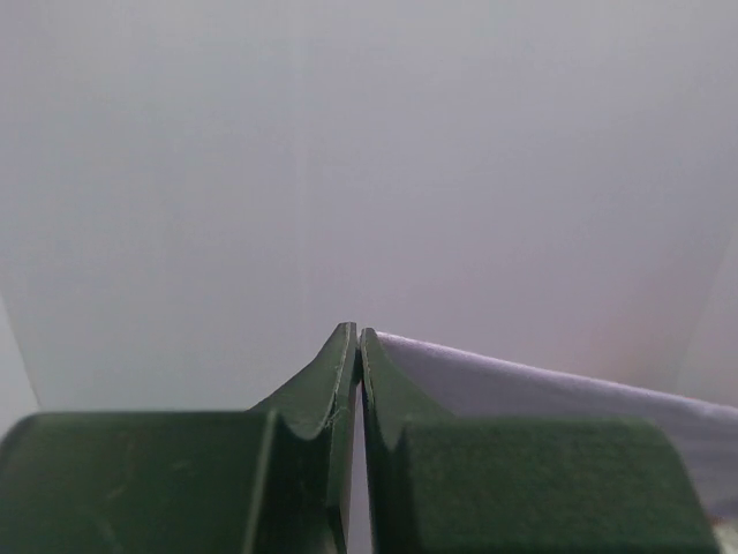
**Distance of the point at (509, 300) relative to the point at (293, 397), in cm?**
74.7 centimeters

**The point at (47, 238) or the point at (293, 397): which one is nearer the camera?**
The point at (293, 397)

**Say how much deeper the point at (737, 368) sits than the point at (27, 107). Report lengths in cm.**
36.4 centimeters

**The point at (562, 322) is further than the point at (475, 178) by how much, in cm?**
15.0 centimeters

**distance camera the point at (509, 300)
Report lengths in cm.**
78.2 centimeters

**The point at (737, 368) from the point at (562, 322), distance, in cm?**
37.8 centimeters

**need distance the point at (475, 178) to the point at (27, 107)
Report lengths in cm.**
58.1 centimeters

